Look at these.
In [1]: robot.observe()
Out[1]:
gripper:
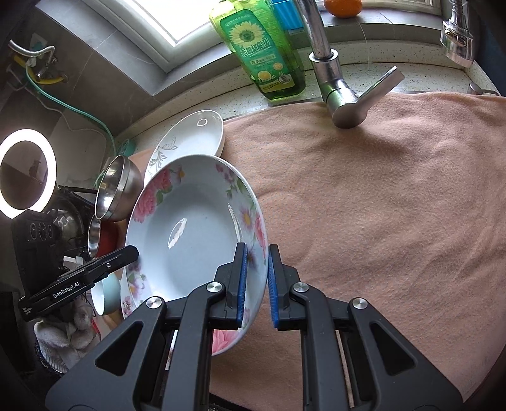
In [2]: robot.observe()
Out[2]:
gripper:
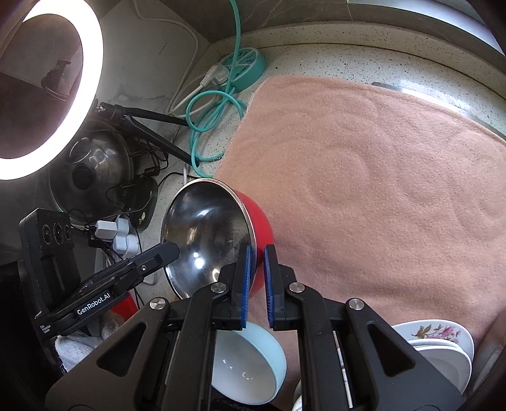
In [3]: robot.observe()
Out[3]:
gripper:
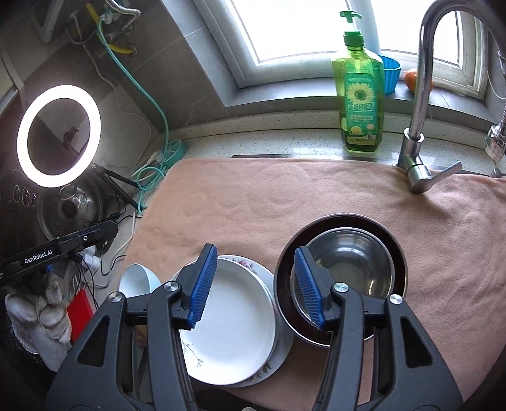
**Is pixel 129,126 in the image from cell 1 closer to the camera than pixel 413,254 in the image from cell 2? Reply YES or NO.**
NO.

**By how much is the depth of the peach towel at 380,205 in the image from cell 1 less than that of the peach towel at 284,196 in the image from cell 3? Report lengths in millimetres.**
169 millimeters.

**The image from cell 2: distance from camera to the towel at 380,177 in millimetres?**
Around 157 millimeters.

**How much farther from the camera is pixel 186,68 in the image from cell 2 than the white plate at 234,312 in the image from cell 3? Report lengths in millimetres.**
127 millimeters.

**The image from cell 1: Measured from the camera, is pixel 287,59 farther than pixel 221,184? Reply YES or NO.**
YES.

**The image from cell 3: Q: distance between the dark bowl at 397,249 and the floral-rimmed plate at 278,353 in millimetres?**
Around 181 millimeters.

